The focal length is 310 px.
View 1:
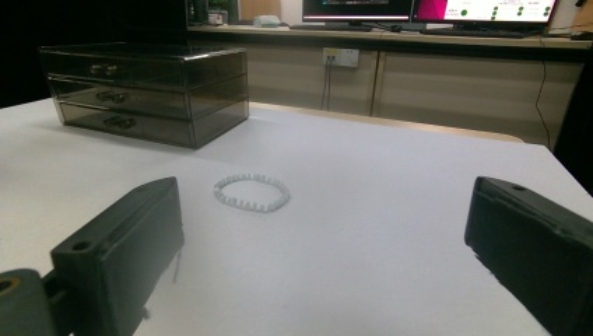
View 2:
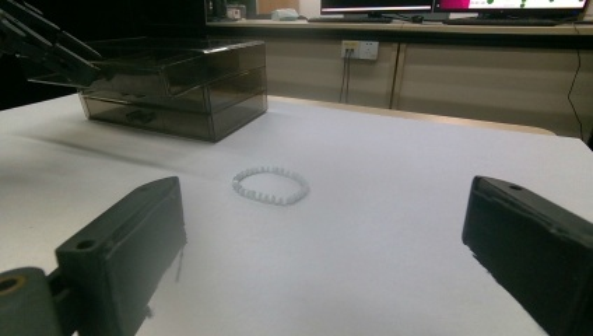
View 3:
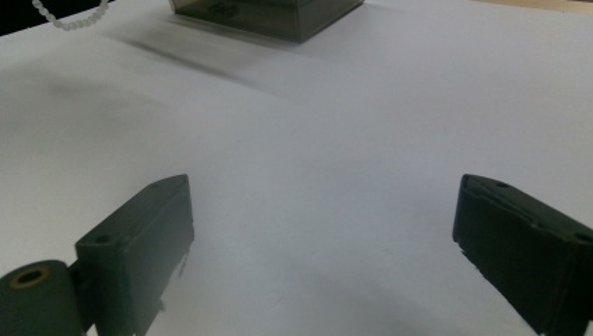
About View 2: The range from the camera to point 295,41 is 1.53 metres.
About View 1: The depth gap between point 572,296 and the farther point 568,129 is 1.14 metres.
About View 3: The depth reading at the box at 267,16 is 0.32 metres.
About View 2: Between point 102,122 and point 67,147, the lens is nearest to point 67,147.
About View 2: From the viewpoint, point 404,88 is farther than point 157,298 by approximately 1.25 metres.
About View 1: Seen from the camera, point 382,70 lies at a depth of 1.41 metres.
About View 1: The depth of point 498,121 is 1.32 metres.
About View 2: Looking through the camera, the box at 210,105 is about 0.34 metres away.
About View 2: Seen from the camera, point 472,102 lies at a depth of 1.33 metres.
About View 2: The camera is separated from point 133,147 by 0.35 metres.
